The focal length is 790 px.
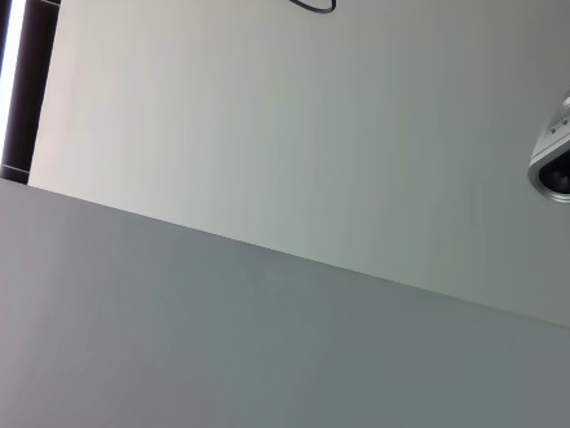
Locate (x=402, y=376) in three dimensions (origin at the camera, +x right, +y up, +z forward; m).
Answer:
(0.110, -0.152, 0.728)

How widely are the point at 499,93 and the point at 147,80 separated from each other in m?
1.28

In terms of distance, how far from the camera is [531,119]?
240.7 cm

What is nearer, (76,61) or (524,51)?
(524,51)

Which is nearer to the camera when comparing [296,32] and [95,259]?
[95,259]

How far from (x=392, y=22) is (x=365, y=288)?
195.6cm

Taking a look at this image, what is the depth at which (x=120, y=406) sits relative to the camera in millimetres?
781

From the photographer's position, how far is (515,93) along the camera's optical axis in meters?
2.42

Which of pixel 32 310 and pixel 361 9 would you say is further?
pixel 361 9

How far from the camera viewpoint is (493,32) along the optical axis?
2.45 metres

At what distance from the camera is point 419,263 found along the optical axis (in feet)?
8.32

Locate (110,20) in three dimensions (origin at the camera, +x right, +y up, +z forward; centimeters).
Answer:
(-66.0, 73.3, 304.0)

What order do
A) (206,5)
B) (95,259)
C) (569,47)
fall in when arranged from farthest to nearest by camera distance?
1. (206,5)
2. (569,47)
3. (95,259)

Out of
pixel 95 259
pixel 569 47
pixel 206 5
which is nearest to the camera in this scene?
pixel 95 259

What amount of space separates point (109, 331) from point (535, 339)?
0.41 metres

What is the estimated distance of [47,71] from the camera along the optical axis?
3385mm

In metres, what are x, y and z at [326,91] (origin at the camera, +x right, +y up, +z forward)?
(0.138, 0.408, 2.644)

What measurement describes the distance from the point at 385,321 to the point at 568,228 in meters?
1.78

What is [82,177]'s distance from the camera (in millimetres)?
3071

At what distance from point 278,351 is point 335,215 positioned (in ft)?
6.24

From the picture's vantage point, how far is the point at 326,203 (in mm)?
2654

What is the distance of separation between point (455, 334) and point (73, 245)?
1.274 feet

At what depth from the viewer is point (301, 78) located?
2681 mm
